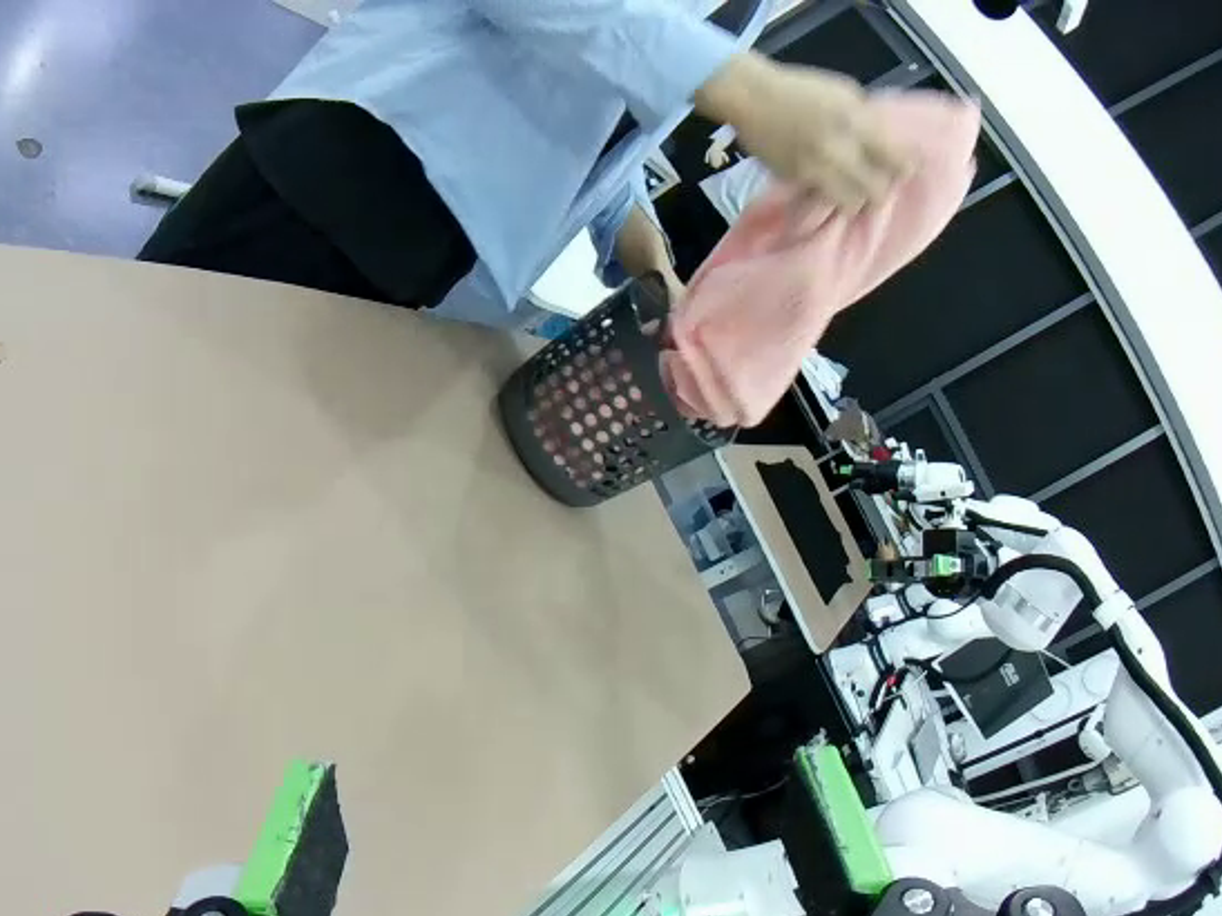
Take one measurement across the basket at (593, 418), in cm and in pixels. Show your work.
Physical size ≈ 18.5 cm
Opposite edges: (571, 331), (645, 482)
Size in pixels = √((645 - 571)² + (482 - 331)²) = 168 px
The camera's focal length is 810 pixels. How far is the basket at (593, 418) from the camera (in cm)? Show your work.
Distance from the camera = focal length × physical size / size in pixels = 810 × 18.5 / 168 = 89.2 cm
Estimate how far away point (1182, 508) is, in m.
3.89
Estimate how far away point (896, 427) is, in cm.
478.5
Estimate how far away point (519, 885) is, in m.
0.61
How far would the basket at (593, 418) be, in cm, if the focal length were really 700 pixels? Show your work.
Distance from the camera = focal length × physical size / size in pixels = 700 × 18.5 / 168 = 77.1 cm
